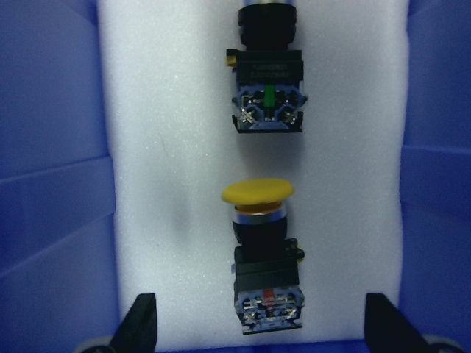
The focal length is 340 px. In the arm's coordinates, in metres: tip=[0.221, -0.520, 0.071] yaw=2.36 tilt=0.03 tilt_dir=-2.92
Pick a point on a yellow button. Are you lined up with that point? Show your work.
Yellow button: at (259, 193)
Spot straight below the gripper: (260, 283)
Offset right in the picture ≈ 0.001 m
Offset up in the picture ≈ 0.047 m
Picture right, in the arm's axes = (cos(yaw), sin(yaw)) = (cos(2.36), sin(2.36)) = (-0.710, 0.704)
Picture up, in the arm's axes = (-sin(yaw), cos(yaw)) = (-0.704, -0.710)
Move = offset right · picture right + offset up · picture up = 0.001 · (-0.710, 0.704) + 0.047 · (-0.704, -0.710) = (-0.034, -0.033) m
Goal = tip + move = (0.221, -0.520) + (-0.034, -0.033) = (0.187, -0.553) m
Distance to move = √((-0.034)² + (-0.033)²) = 0.047 m
Lined up (within 0.02 m)? 0.047 ≥ 0.02, so no
